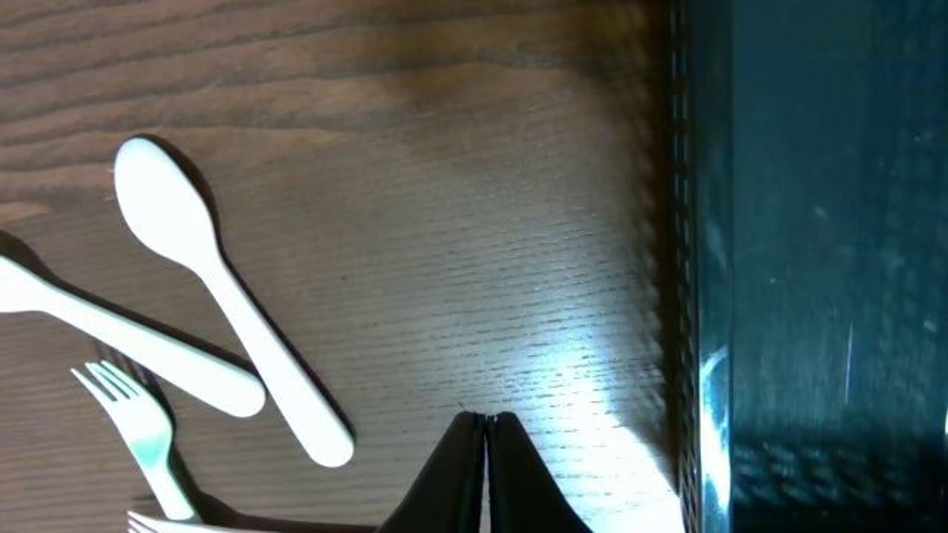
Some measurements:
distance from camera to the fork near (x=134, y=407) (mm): 218
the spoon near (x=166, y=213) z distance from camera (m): 0.190
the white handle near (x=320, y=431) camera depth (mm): 215
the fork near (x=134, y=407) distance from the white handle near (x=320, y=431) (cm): 8.8
